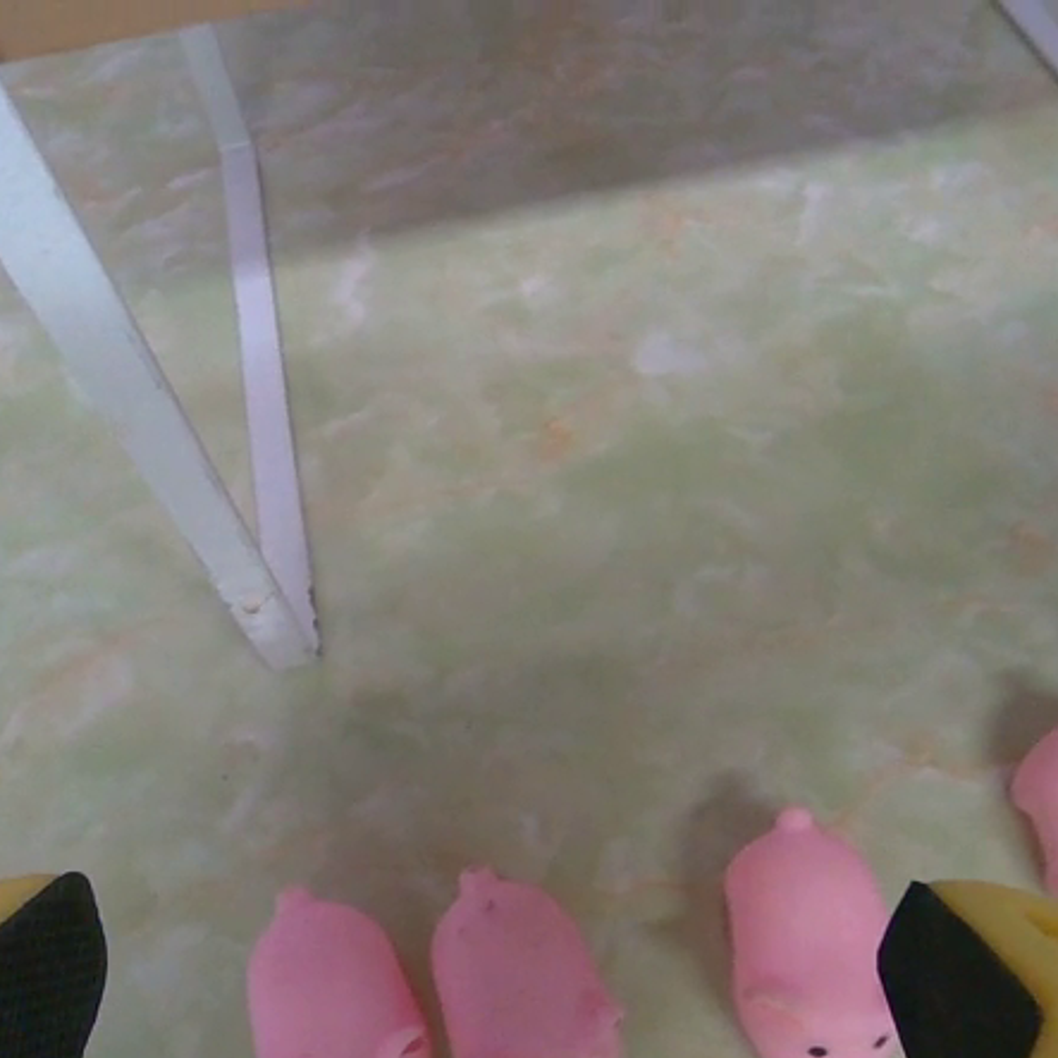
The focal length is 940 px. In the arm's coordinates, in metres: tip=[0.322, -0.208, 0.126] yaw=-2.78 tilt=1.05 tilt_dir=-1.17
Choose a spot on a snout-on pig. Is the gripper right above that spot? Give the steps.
Snout-on pig: pixel (337, 1028)
Going straight down, the gripper lands at: (520, 983)
Error right in the image: about -0.032 m
Error up in the image: about -0.008 m
Image right, in the arm's axes = (cos(yaw), sin(yaw)) = (cos(-2.78), sin(-2.78)) = (-0.935, -0.354)
Image up, in the arm's axes = (-sin(yaw), cos(yaw)) = (0.354, -0.935)
Move = error right * image right + error up * image up = -0.032 * (-0.935, -0.354) + (-0.008) * (0.354, -0.935) = (0.027, 0.019) m
New position = tip + move = (0.322, -0.208) + (0.027, 0.019) = (0.349, -0.189) m
Length of the move = sqrt(0.027^2 + 0.019^2) = 0.033 m
Lined up (within 0.02 m)? 0.033 >= 0.02, so no
